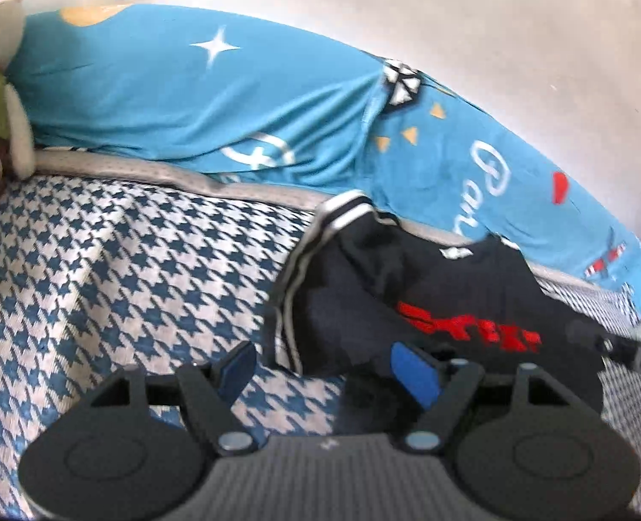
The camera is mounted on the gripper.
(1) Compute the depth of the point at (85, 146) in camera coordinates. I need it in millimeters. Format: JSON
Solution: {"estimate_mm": 256}
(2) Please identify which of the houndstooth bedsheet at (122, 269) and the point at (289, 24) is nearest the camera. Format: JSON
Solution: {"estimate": "houndstooth bedsheet at (122, 269)"}
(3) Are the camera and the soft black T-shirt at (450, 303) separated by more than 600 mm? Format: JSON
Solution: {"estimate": false}
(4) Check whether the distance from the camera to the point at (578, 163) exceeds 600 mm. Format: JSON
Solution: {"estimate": false}
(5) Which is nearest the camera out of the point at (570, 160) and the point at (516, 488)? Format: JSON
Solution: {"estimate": "point at (516, 488)"}
